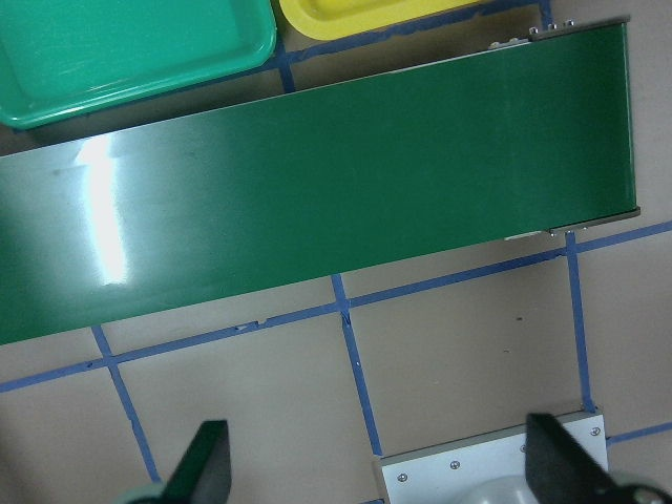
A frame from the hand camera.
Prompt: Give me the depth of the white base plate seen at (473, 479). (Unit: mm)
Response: Roughly 547 mm from the viewpoint.

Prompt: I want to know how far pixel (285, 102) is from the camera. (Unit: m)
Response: Estimated at 0.371 m.

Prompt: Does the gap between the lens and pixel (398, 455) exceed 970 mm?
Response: No.

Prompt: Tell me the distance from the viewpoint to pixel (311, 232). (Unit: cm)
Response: I'd say 39.6 cm.

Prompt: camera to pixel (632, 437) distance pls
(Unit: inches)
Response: The camera is 21.9 in from pixel (632, 437).

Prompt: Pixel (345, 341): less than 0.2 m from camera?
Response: No.

